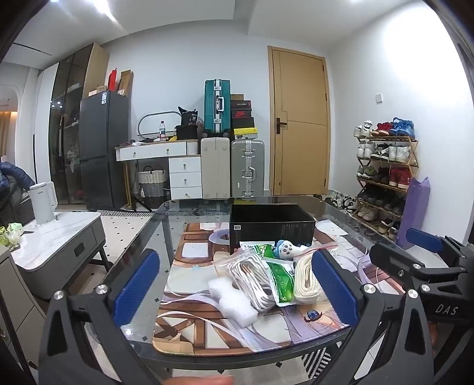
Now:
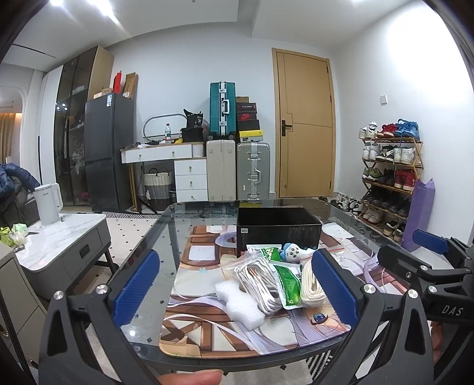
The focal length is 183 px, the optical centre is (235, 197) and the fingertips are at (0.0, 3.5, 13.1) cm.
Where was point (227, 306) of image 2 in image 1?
[220, 303]
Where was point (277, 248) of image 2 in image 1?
[270, 245]
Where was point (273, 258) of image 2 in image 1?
[266, 254]
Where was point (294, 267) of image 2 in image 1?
[287, 264]
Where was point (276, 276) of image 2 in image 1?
[269, 273]
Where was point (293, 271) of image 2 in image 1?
[286, 268]
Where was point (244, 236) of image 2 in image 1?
[237, 233]
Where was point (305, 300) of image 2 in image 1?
[298, 297]
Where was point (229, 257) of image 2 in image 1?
[222, 254]
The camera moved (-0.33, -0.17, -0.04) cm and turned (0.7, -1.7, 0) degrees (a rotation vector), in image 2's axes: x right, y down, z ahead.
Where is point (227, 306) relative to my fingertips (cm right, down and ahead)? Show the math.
In image 1: (220, 303)
Lens distortion: too large to triangulate
Estimated depth ~ 21.4 cm
Right of the camera ~ -1.1 cm
Down from the camera ~ 14.7 cm
Offset = (right, down, depth) - fingertips = (-1.1, 14.7, 21.4) - (0.0, 3.5, 13.1) = (-1.1, 11.2, 8.3) cm
Would the fingertips close on that exact spot? no
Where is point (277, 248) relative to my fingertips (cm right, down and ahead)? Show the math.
In image 1: (270, 245)
Lens distortion: small
Without the rotation = (270, 245) rotated by (-0.7, 1.7, 0) degrees = (276, 248)
Shift in x = 276 - 277 = -1 px, too small to triangulate
Estimated depth ~ 33.0 cm
Right of the camera ~ 7.9 cm
Down from the camera ~ 9.8 cm
Offset = (right, down, depth) - fingertips = (7.9, 9.8, 33.0) - (0.0, 3.5, 13.1) = (7.9, 6.3, 19.9) cm
Would the fingertips close on that exact spot? no
